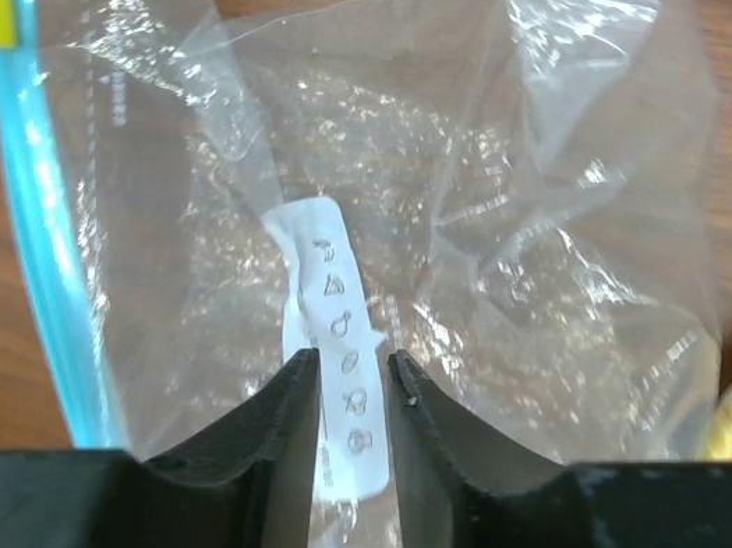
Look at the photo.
Input: What depth does the camera see pixel (598,211) at, in cm? Just the number.
Output: 20.7
Input: How far are pixel (109,417) and pixel (623,363) from each other, in cm? Just the number.
Output: 19.0
Input: Work out how far pixel (589,354) is from pixel (598,211). Answer in cm. Just the number.
Output: 5.7
Input: what is distance of pixel (589,354) to the camera
Answer in cm. Just the number.
Output: 21.9
